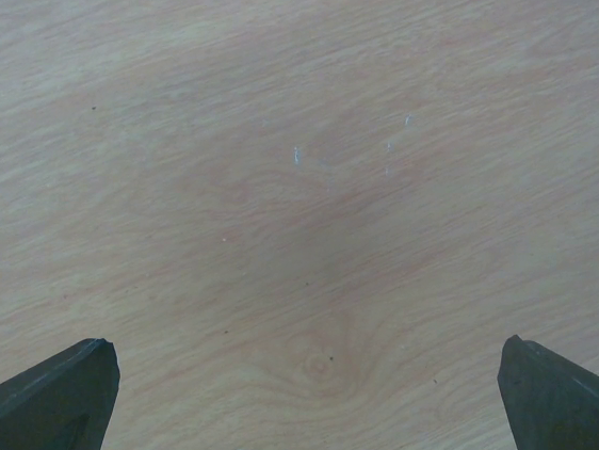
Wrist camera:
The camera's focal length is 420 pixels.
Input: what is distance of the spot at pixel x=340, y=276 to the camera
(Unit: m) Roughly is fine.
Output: around 0.21 m
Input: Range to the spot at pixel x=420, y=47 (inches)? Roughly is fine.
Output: around 10 in
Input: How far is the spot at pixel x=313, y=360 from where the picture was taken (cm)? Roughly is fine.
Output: around 20 cm
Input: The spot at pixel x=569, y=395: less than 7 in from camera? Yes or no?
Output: yes
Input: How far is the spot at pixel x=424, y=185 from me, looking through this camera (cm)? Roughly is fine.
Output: around 22 cm
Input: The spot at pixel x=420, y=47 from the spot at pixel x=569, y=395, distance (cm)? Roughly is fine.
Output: around 23 cm
